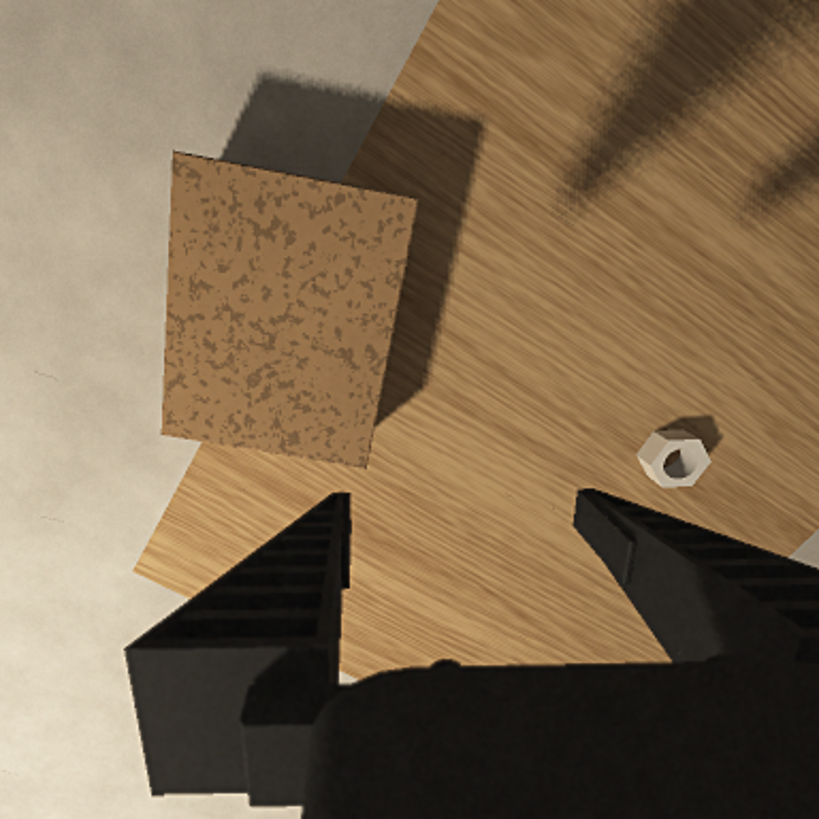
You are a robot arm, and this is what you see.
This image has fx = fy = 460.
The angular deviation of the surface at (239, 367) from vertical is 90°.
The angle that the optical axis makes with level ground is 71°.
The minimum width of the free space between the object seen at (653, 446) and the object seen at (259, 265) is 5.6 inches.
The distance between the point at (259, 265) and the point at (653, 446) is 8.2 inches.
